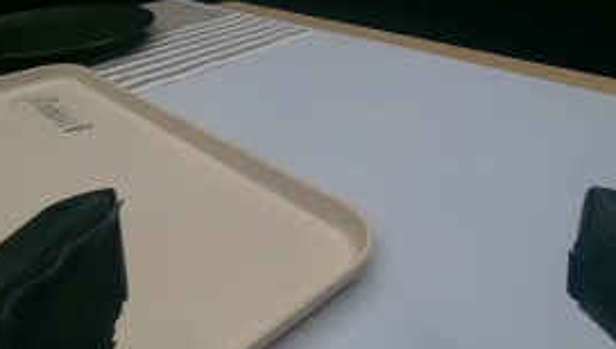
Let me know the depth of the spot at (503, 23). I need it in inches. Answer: About 44.7in.
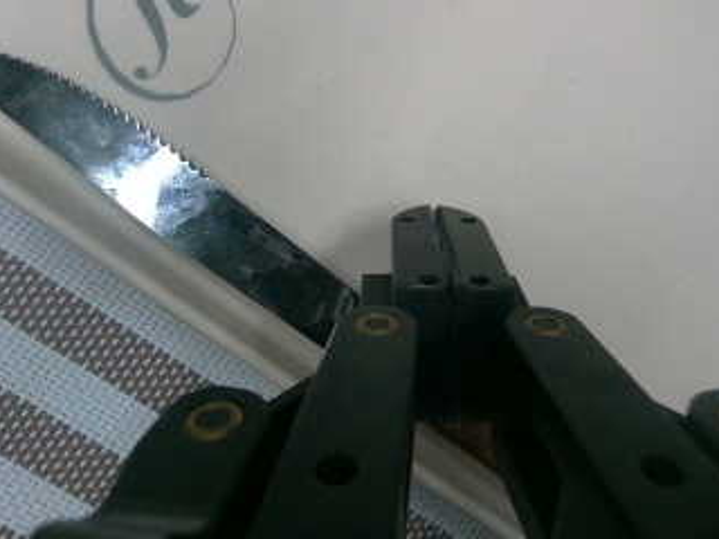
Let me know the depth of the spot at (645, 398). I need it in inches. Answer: About 2.3in.
